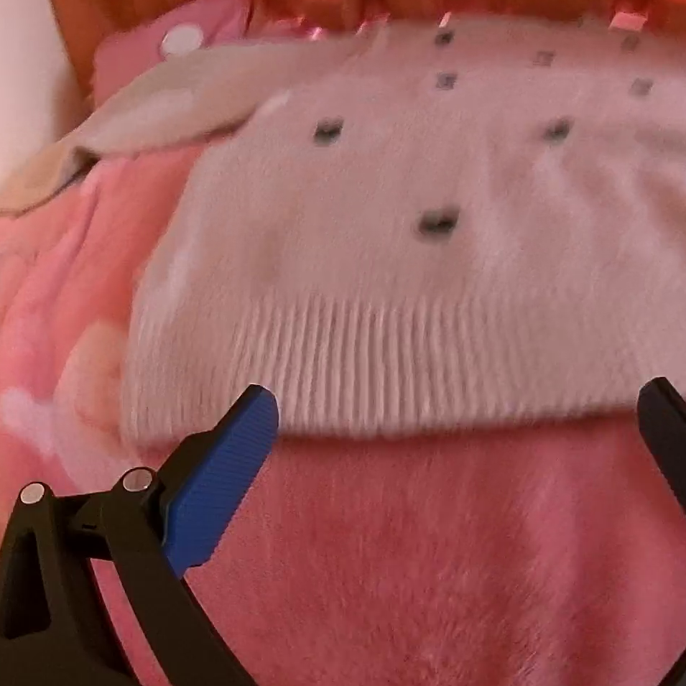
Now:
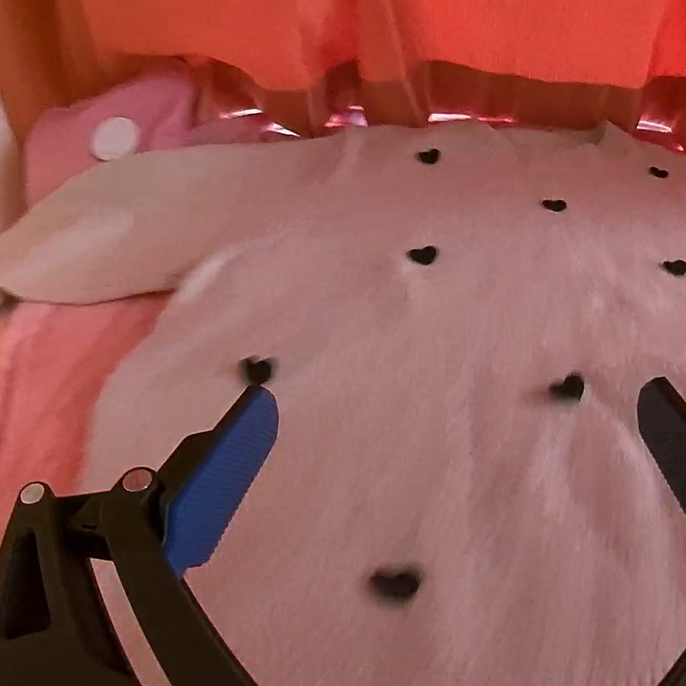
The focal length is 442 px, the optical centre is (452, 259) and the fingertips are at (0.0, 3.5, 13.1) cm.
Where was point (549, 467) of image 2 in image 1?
[548, 170]
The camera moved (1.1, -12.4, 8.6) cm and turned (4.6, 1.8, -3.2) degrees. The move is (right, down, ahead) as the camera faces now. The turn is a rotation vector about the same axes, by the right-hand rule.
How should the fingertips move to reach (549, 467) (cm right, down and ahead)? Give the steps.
In image 1: (548, 170)
Lens distortion: too large to triangulate
Depth by eye ≈ 18.0 cm
Right of the camera ≈ 4.4 cm
Down from the camera ≈ 9.3 cm
Offset = (right, down, depth) − fingertips = (4.4, 9.3, 18.0) − (0.0, 3.5, 13.1) = (4.4, 5.8, 4.9) cm
Between the fingers? no
